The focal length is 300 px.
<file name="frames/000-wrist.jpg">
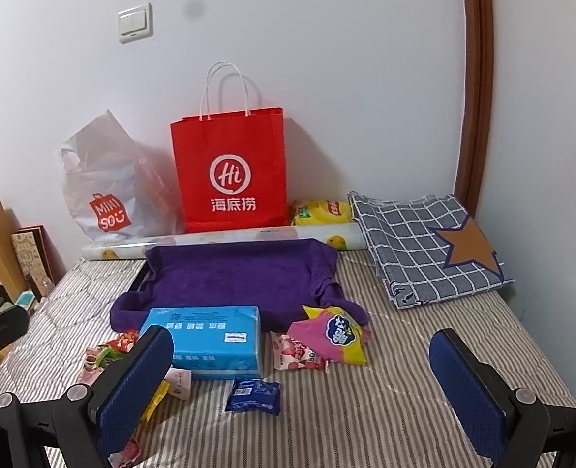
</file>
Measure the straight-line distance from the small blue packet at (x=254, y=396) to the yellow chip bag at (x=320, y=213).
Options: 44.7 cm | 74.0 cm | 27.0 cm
44.7 cm
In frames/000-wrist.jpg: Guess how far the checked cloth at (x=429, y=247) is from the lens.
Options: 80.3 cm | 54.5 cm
54.5 cm
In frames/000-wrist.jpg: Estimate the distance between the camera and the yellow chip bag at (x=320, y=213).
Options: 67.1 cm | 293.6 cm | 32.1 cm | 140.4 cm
67.1 cm
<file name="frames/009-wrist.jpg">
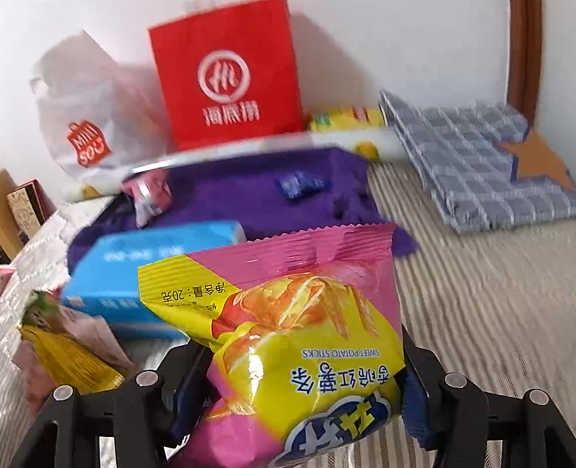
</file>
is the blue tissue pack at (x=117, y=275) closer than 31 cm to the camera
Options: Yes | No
Yes
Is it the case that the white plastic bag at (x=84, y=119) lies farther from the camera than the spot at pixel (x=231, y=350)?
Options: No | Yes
Yes
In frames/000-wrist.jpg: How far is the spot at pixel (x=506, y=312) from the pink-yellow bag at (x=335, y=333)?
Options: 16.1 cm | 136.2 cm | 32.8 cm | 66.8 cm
32.8 cm
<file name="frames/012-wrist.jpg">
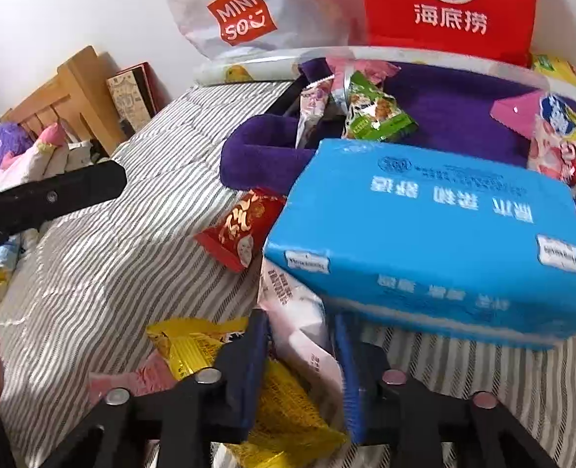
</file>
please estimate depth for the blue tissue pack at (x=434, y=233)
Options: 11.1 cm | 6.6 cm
11.1 cm
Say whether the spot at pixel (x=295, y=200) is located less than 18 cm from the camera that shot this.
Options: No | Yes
Yes
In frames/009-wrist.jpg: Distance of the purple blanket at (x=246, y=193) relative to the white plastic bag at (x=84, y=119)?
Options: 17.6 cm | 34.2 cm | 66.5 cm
34.2 cm
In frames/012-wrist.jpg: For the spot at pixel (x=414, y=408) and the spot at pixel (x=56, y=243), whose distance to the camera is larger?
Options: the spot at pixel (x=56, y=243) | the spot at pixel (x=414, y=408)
the spot at pixel (x=56, y=243)
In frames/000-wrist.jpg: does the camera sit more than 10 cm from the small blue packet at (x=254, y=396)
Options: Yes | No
Yes
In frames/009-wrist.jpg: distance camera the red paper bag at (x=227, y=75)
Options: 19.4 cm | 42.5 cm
42.5 cm
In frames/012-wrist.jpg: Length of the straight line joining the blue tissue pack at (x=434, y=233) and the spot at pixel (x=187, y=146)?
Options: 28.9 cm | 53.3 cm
28.9 cm
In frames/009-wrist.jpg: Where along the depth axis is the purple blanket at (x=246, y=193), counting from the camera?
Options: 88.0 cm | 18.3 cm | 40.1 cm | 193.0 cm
40.1 cm
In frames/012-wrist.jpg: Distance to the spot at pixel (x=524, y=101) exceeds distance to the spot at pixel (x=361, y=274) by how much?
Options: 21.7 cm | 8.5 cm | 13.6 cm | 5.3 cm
5.3 cm
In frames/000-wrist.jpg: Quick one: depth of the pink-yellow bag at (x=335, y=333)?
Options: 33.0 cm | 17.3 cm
33.0 cm
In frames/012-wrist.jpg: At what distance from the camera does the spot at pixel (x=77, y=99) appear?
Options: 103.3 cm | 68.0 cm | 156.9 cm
68.0 cm
